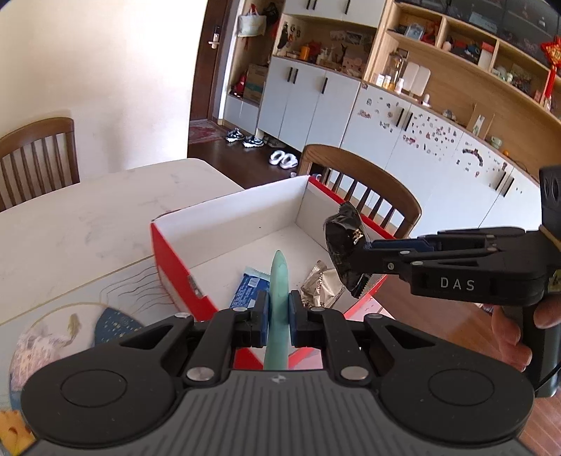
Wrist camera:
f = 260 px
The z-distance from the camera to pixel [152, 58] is 0.873m.
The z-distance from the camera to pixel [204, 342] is 0.075m.
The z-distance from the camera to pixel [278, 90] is 2.207m.
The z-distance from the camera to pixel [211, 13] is 2.052m.
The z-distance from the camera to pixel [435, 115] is 1.377m.
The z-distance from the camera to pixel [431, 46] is 1.234m.
